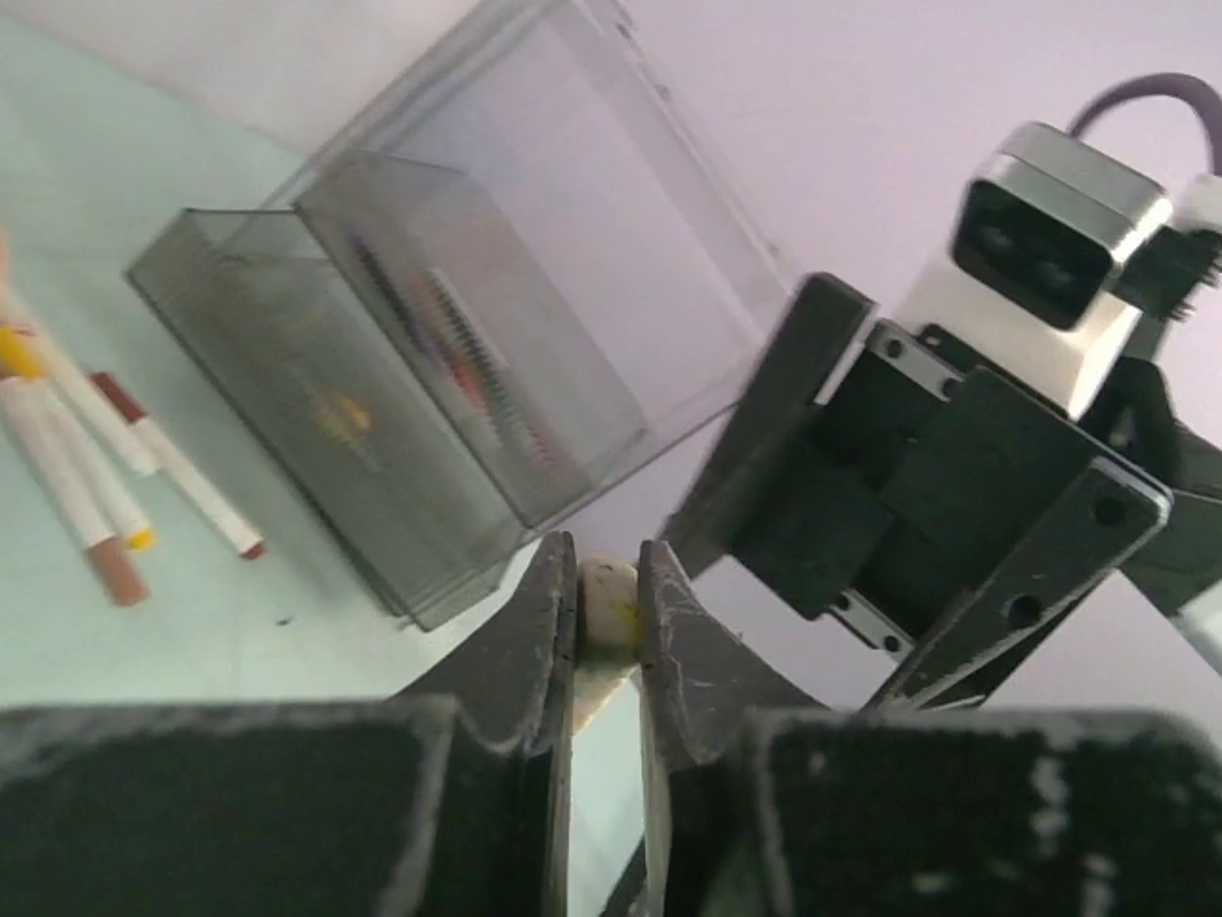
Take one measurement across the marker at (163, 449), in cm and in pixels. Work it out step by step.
Physical size ≈ 12.2 cm
Endpoints: (94, 373), (258, 554)
Apparent size = √((258 − 94)² + (554 − 373)²) = 244 px
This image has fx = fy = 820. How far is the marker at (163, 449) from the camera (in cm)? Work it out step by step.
Depth = focal length × physical size ÷ apparent size = 820 × 12.2 ÷ 244 = 41.0 cm
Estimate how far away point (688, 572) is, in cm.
24.7
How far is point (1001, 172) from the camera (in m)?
0.204
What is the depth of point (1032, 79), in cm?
69.5
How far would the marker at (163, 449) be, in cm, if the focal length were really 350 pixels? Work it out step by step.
Depth = focal length × physical size ÷ apparent size = 350 × 12.2 ÷ 244 = 17.5 cm
